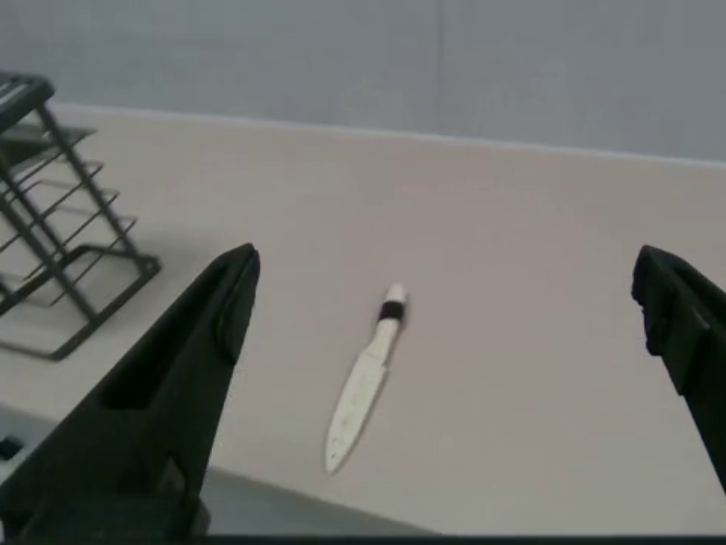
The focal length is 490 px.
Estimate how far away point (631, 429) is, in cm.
38.3
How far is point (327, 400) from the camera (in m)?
0.415
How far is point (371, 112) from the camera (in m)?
0.802
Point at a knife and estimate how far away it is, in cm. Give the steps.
Pixel: (363, 386)
Edges: (326, 470), (405, 291)
Apparent size = √((405 - 326)² + (470 - 291)²) = 196 px
Physical size ≈ 17.9 cm
Distance = focal length · physical size / apparent size = 490 · 17.9 / 196 = 44.8 cm
